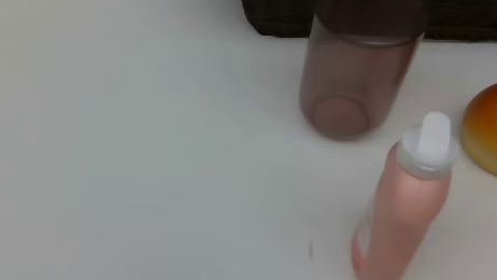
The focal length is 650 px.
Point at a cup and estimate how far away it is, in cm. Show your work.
Position in the image: (371, 19)
Opposite edges: (309, 39), (405, 74)
Apparent size = √((405 - 309)² + (74 - 39)²) = 102 px
Physical size ≈ 6.3 cm
Distance from the camera = focal length · physical size / apparent size = 650 · 6.3 / 102 = 40.1 cm
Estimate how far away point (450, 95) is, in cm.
49.1
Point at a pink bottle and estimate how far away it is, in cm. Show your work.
Position in the image: (412, 192)
Opposite edges: (377, 188), (437, 214)
Apparent size = √((437 - 377)² + (214 - 188)²) = 65 px
Physical size ≈ 3.2 cm
Distance from the camera = focal length · physical size / apparent size = 650 · 3.2 / 65 = 32.0 cm
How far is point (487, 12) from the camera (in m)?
0.488
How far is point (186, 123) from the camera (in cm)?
48.1
